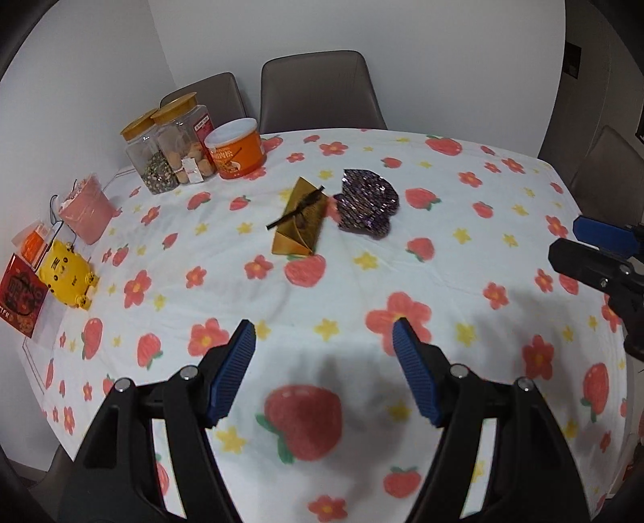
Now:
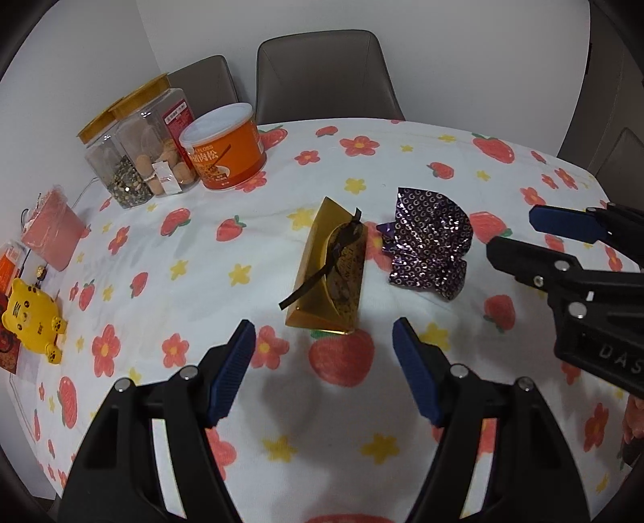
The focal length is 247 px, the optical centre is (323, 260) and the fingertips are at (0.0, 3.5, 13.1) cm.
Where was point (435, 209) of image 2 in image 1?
[365, 180]
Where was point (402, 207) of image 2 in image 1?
[346, 181]
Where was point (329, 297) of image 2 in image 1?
[296, 227]
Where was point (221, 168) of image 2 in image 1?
[234, 163]
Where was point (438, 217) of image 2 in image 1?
[367, 185]
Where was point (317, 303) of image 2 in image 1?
[289, 231]
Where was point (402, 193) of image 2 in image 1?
[346, 172]
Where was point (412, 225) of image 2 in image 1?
[352, 191]
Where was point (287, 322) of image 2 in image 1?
[272, 249]
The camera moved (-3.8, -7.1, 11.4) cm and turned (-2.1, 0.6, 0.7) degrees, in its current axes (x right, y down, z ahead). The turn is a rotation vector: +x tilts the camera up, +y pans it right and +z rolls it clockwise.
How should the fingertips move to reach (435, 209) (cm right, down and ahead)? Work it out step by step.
Match in image 1: (365, 180)
Lens distortion: too large to triangulate
Depth ≈ 17.2 cm
Right of the camera ≈ 8.5 cm
Down from the camera ≈ -3.9 cm
Offset = (right, down, depth) − fingertips = (8.5, -3.9, 17.2) − (0.0, 3.5, 13.1) = (8.5, -7.4, 4.1) cm
Would closing now pinch that exact spot? no
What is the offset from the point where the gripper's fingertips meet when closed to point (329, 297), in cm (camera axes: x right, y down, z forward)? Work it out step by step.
Match in image 1: (296, 227)
Lens distortion: small
Without the rotation = (296, 227) rotated by (2.1, -0.6, -0.7) degrees = (293, 218)
Parallax in y = 218 − 297 = -79 px
Pixels from centre = 218 − 260 = -42 px
Depth = (focal length × move down − pixels from centre × move ahead) ÷ parallax = (247 × (-7.1) − (-42) × 11.4) ÷ (-79) = (-1753.7 − (-478.8)) ÷ (-79) = -1274.9 ÷ (-79) = 16.1 cm
Right of the camera = (x − centre x) × depth ÷ focal length = (329 − 323) × 16.1 ÷ 247 = 0.4 cm
Down from the camera = (y − centre y) × depth ÷ focal length = (297 − 260) × 16.1 ÷ 247 = 2.4 cm
Offset = (right, down, depth) − fingertips = (0.4, 2.4, 16.1) − (0.0, 3.5, 13.1) = (0.4, -1.1, 3.0) cm
Would closing now pinch that exact spot? no
